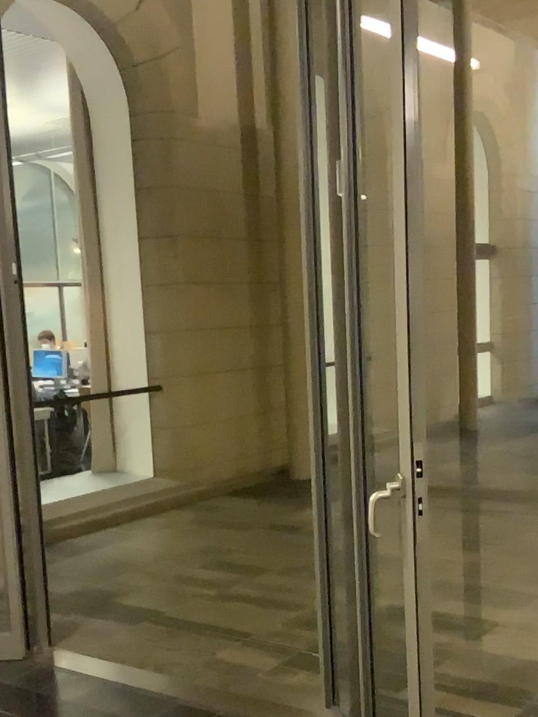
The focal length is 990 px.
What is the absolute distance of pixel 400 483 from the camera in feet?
8.39

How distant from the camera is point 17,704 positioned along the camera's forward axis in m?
3.77

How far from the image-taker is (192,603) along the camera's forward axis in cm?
491

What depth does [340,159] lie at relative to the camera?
3.27 m

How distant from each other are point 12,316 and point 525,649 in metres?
2.59

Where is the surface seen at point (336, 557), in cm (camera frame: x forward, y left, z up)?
(328, -23, -67)

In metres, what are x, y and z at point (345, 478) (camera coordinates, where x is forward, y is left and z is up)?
(3.24, -0.25, -0.40)

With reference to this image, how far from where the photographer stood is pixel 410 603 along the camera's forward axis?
8.45ft

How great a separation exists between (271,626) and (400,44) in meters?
2.92

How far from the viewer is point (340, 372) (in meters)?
3.21

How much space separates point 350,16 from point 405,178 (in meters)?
0.74

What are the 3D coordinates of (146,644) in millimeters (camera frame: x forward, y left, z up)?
(4378, 554, -1297)

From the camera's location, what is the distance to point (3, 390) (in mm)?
4274

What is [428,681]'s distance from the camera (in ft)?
8.67

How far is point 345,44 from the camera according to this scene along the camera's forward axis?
9.90 feet
